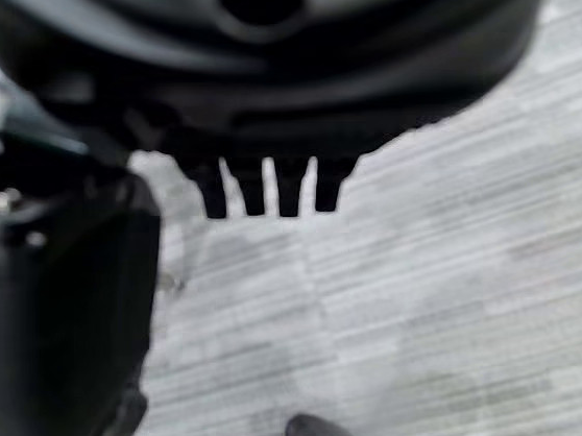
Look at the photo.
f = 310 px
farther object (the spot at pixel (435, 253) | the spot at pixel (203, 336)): The spot at pixel (203, 336)
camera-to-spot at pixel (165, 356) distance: 27.1 in
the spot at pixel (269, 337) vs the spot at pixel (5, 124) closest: The spot at pixel (5, 124)
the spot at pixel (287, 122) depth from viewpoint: 2.4 in
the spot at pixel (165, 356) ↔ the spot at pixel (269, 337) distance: 10.1 in
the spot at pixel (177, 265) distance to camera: 28.6 in
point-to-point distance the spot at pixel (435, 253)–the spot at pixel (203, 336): 19.5 in
